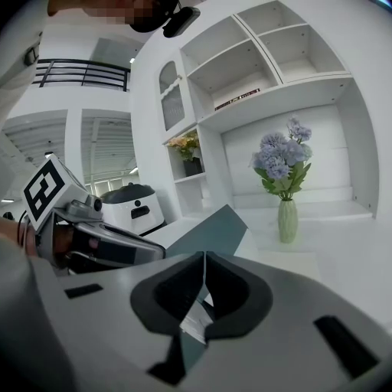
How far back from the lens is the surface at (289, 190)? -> ~9.3in
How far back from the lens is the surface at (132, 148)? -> ~139.7in
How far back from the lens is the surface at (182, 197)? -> ~30.3in
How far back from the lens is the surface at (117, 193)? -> ~33.6in
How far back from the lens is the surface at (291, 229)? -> ~9.8in
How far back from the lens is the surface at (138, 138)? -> ~57.9in
